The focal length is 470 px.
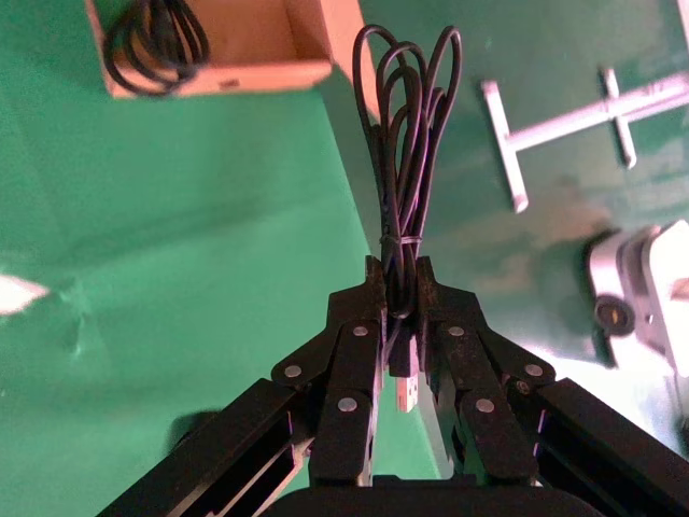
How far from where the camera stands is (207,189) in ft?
1.312

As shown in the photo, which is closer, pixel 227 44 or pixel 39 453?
pixel 39 453

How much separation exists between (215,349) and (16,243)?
158 mm

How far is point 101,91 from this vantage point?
36.6 centimetres

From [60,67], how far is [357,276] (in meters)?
0.297

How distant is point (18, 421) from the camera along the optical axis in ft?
1.047

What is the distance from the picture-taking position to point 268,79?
413 millimetres

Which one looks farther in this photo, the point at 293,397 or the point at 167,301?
the point at 167,301

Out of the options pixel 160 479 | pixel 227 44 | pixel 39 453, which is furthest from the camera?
pixel 227 44

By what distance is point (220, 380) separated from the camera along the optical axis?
0.390 meters

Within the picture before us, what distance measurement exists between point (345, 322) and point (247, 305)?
0.990 feet

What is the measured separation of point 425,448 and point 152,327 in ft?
1.007

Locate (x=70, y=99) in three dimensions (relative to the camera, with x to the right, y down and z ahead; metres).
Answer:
(-0.201, -0.117, 0.354)

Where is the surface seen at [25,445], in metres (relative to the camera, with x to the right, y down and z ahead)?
(-0.212, 0.125, 0.319)

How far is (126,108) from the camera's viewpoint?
373 mm

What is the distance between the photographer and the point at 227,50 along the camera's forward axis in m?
0.420

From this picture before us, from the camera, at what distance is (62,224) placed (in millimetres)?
343

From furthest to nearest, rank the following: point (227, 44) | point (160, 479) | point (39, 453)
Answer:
point (227, 44), point (39, 453), point (160, 479)

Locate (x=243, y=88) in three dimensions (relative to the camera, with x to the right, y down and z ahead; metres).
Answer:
(-0.088, -0.149, 0.418)

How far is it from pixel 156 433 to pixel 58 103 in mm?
254

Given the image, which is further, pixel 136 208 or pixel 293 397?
pixel 136 208

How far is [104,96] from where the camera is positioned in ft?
1.203

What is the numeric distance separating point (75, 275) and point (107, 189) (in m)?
0.068
